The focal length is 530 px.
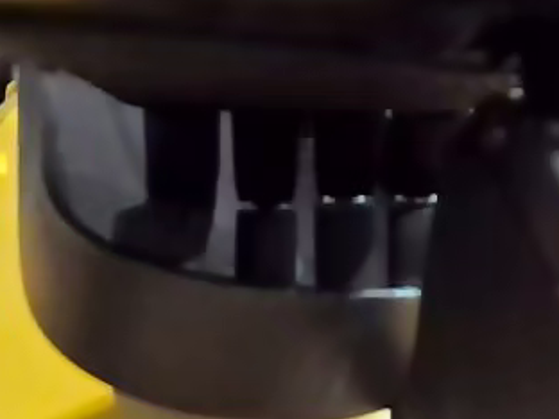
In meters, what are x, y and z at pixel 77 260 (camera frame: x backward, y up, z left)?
(-0.087, -0.008, 0.033)

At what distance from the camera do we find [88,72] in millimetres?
60

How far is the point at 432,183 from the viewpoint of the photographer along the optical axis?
0.232ft

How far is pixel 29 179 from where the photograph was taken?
0.09 meters

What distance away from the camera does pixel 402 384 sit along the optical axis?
0.276ft

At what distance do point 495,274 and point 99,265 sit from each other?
0.06m

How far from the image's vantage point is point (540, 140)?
0.156ft

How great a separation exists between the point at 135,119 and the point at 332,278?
0.132ft

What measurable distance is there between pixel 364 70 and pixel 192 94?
0.83 inches

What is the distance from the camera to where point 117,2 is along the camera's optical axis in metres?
0.05

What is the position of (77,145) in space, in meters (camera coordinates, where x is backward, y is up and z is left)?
(-0.091, 0.011, 0.034)

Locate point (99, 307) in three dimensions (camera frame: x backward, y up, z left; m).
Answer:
(-0.087, -0.016, 0.029)

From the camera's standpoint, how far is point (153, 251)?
0.08 meters

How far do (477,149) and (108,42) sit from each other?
0.04 metres

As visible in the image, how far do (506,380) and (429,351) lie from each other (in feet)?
0.04

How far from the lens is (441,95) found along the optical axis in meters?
0.06

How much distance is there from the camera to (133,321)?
86 millimetres

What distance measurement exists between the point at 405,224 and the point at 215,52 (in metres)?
0.04
